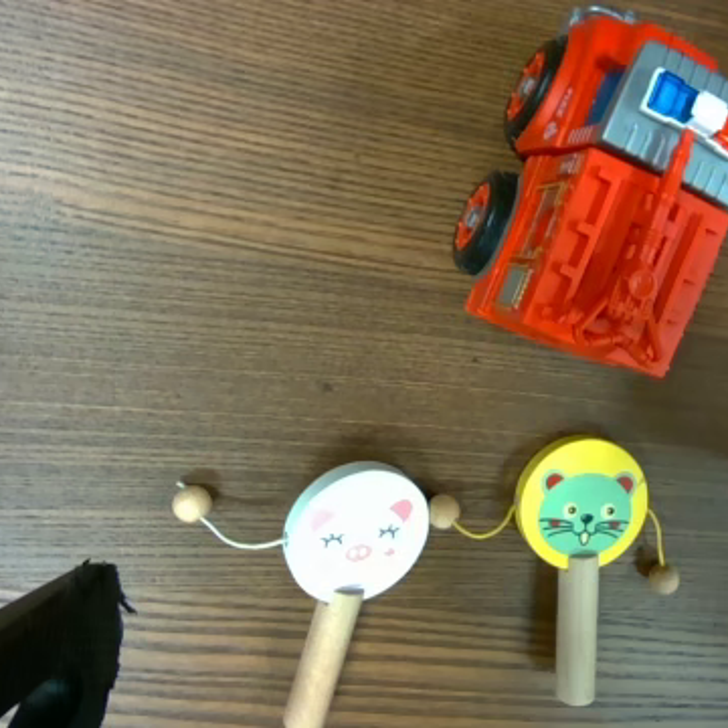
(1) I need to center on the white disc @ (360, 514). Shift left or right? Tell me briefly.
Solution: Going by the photo, left.
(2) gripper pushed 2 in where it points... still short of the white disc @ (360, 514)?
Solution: Yes.
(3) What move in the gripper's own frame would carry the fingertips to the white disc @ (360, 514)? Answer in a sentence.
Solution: Move the gripper 1.0 in to the left, 2.6 in down and 3.9 in forward.
